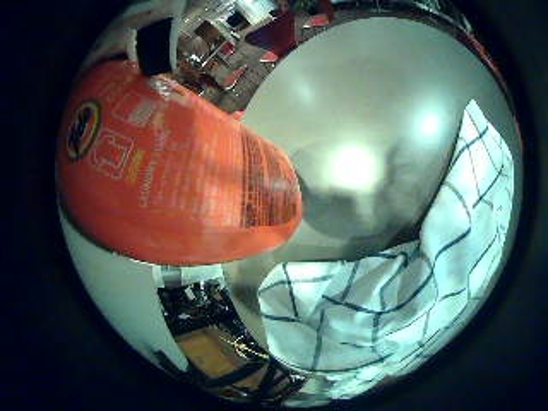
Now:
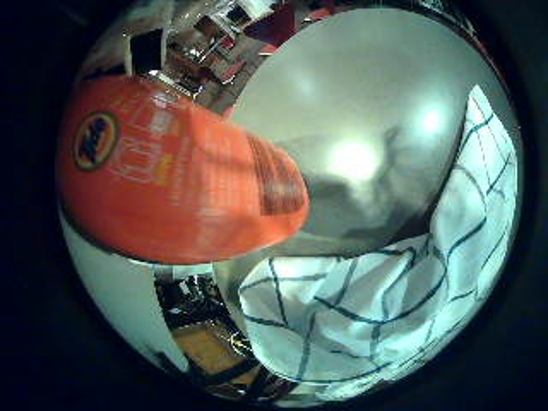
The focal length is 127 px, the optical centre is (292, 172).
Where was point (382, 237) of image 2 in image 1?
[380, 242]
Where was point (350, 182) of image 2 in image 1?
[349, 191]
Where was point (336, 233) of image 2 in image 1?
[337, 239]
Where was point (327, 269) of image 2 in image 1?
[333, 272]
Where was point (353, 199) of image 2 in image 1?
[353, 206]
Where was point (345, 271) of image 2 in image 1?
[348, 273]
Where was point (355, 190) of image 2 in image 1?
[354, 198]
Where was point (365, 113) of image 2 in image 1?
[365, 126]
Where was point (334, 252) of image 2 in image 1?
[338, 257]
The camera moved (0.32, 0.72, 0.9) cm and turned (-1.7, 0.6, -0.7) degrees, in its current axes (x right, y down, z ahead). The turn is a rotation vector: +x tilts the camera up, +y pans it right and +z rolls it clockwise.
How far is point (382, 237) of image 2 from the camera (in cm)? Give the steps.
Match in image 1: (380, 242)
Lens distortion: too large to triangulate
Depth by eye ~ 8.3 cm
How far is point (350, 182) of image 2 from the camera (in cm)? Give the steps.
Match in image 1: (349, 191)
Lens distortion: small
Corrected for the turn = (349, 191) rotated by (1.7, -0.6, 0.7) degrees = (347, 188)
Parallax in y = 188 - 182 = 6 px, too small to triangulate
Depth by eye ~ 10.7 cm
